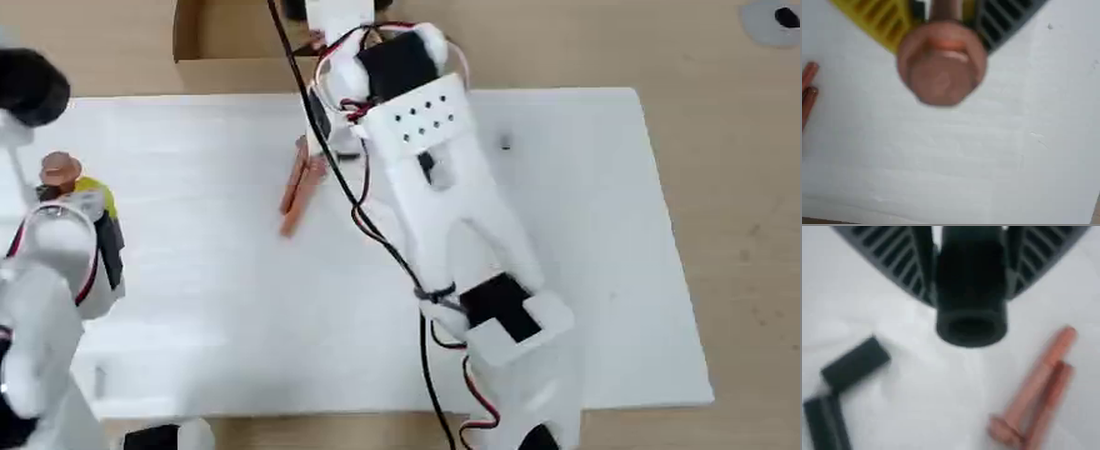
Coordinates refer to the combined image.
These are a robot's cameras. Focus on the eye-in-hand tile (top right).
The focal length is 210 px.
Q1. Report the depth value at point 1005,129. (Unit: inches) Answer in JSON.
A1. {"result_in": 11.5}

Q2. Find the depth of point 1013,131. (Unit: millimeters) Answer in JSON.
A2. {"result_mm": 293}

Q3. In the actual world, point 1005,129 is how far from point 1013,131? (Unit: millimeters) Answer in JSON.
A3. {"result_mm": 11}

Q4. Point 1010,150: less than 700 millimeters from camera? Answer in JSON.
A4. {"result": true}

